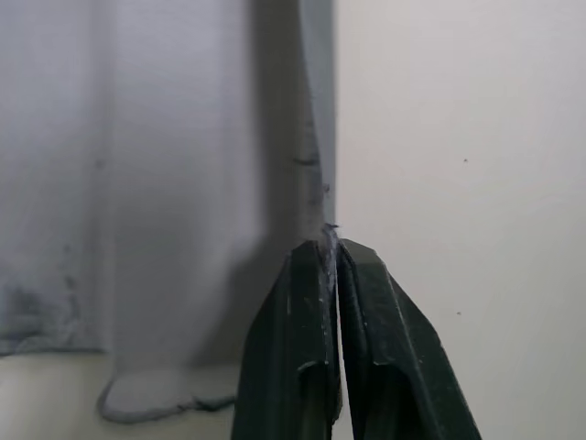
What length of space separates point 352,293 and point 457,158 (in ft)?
0.211

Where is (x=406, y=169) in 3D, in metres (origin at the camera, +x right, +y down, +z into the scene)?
(0.035, -0.016, 0.111)

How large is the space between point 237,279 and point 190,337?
20 millimetres

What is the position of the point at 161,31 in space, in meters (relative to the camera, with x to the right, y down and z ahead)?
(-0.040, -0.057, 0.107)

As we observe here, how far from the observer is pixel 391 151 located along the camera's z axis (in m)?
0.111

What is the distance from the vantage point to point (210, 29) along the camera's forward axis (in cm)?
10.7

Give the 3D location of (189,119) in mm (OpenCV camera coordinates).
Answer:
(-31, -30, 108)

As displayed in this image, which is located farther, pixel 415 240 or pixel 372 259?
pixel 415 240

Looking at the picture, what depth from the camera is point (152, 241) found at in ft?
0.328

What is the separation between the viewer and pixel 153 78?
10.8cm

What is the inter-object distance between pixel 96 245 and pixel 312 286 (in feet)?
0.209

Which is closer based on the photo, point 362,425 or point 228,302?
point 362,425

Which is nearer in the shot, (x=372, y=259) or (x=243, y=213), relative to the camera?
(x=372, y=259)

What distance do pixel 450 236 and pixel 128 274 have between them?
3.68 inches

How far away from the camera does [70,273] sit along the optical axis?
0.316ft

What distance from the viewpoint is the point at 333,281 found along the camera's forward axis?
0.080 meters

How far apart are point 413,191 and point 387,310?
55 mm

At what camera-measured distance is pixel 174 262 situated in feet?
0.329

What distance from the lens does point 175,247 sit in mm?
101

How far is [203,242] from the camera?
101mm

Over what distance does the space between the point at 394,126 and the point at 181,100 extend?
65mm
